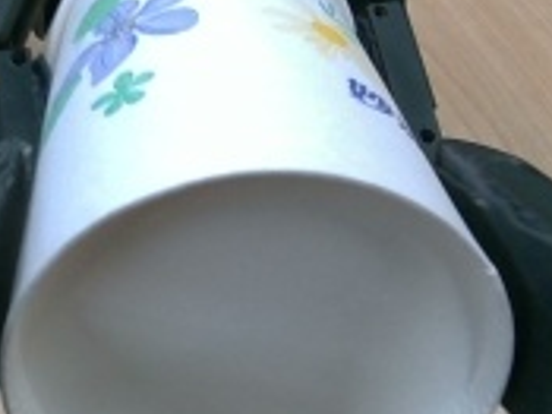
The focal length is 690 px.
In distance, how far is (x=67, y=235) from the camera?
0.064 m

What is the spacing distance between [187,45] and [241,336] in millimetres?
33

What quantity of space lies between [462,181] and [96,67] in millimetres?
48

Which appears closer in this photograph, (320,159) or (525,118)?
(320,159)

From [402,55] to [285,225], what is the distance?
0.083 metres

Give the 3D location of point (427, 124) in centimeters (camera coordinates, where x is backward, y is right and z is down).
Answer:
(-13.7, 2.8, -1.6)

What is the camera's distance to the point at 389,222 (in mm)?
69

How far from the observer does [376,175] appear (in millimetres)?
67

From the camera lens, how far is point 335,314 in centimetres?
7.3

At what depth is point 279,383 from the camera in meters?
0.076

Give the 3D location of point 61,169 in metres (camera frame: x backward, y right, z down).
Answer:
(-0.074, -0.024, -0.004)

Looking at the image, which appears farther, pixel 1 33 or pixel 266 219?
pixel 1 33

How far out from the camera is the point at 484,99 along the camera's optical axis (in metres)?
0.313

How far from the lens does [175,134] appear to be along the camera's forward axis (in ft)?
0.222

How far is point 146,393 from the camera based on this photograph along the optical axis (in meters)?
0.074

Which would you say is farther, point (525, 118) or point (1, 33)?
point (525, 118)

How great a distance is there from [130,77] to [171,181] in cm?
2.0

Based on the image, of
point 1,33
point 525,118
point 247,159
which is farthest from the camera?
point 525,118

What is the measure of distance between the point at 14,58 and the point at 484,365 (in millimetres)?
98

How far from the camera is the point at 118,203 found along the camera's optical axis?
2.50 inches

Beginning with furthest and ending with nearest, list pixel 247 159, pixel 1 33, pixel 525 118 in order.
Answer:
pixel 525 118 → pixel 1 33 → pixel 247 159

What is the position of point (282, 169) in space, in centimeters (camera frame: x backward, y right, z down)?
(-6.4, 0.0, -0.4)
